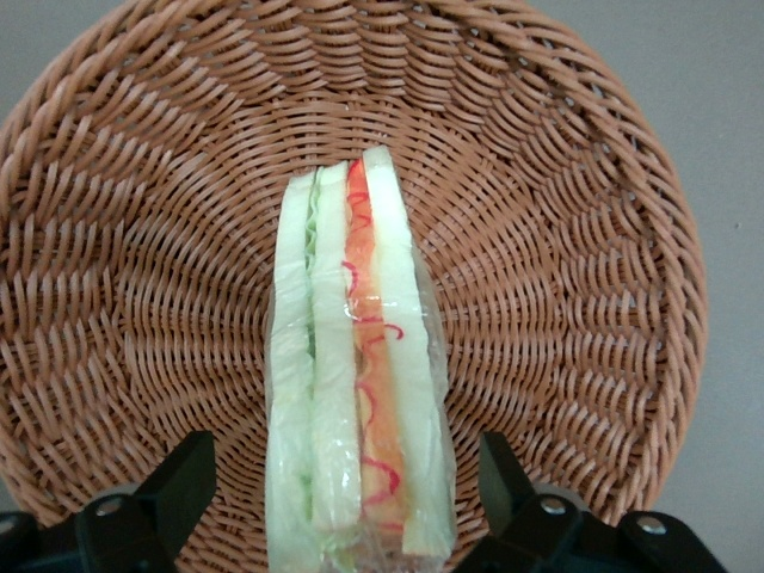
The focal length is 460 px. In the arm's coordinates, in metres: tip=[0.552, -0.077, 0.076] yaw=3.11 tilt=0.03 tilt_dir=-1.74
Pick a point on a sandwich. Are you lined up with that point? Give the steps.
Sandwich: at (353, 370)
Going straight down, the gripper lands at: (350, 441)
Error right in the image ≈ 0.003 m
Error up in the image ≈ 0.034 m
Image right, in the arm's axes = (cos(yaw), sin(yaw)) = (cos(3.11), sin(3.11)) = (-1.000, 0.032)
Image up, in the arm's axes = (-sin(yaw), cos(yaw)) = (-0.032, -1.000)
Move = error right × image right + error up × image up = 0.003 × (-1.000, 0.032) + 0.034 × (-0.032, -1.000) = (-0.004, -0.034) m
Goal = tip + move = (0.552, -0.077) + (-0.004, -0.034) = (0.548, -0.111) m
Length of the move = √((-0.004)² + (-0.034)²) = 0.034 m
Lined up (within 0.02 m)? 0.034 ≥ 0.02, so no
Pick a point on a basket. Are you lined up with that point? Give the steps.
Basket: at (143, 240)
Going straight down, the gripper lands at: (350, 441)
Error right in the image ≈ -0.101 m
Error up in the image ≈ 0.070 m
Image right, in the arm's axes = (cos(yaw), sin(yaw)) = (cos(3.11), sin(3.11)) = (-1.000, 0.032)
Image up, in the arm's axes = (-sin(yaw), cos(yaw)) = (-0.032, -1.000)
Move = error right × image right + error up × image up = -0.101 × (-1.000, 0.032) + 0.070 × (-0.032, -1.000) = (0.099, -0.073) m
Goal = tip + move = (0.552, -0.077) + (0.099, -0.073) = (0.651, -0.150) m
Length of the move = √(0.099² + (-0.073)²) = 0.123 m
Lined up (within 0.02 m)? 0.123 ≥ 0.02, so no
